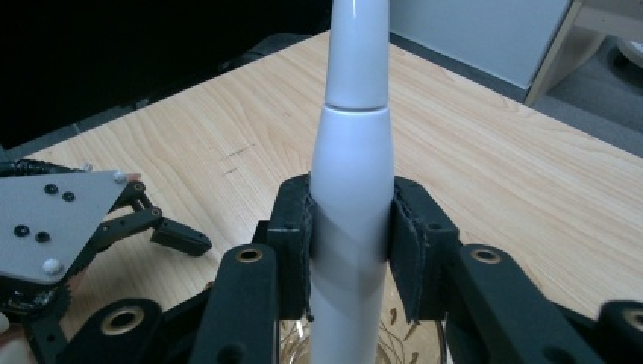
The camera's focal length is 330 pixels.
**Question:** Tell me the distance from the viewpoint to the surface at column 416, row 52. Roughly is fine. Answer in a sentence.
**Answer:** I'd estimate 155 cm.

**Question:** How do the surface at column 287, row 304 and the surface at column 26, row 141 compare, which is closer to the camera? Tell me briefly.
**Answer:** the surface at column 287, row 304

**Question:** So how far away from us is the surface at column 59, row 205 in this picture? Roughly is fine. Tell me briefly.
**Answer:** Estimated at 14 cm.

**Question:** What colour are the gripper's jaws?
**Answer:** Black

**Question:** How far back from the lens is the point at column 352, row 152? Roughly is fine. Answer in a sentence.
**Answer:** I'd estimate 8 cm.

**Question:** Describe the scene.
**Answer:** A black two-jaw gripper is closed around a smooth, white, tapered object above a light wood-grain table. At the left, another robotic gripper with a grey plate and black linkages is partly in view. Behind the table are a dark area on the left and a pale panel and grey floor on the right.

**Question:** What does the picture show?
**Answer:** A robot gripper holding a glossy white tapered object over a wooden-looking table, with another gripper at the left.

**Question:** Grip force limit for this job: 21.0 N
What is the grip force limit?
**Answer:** 21.0 N

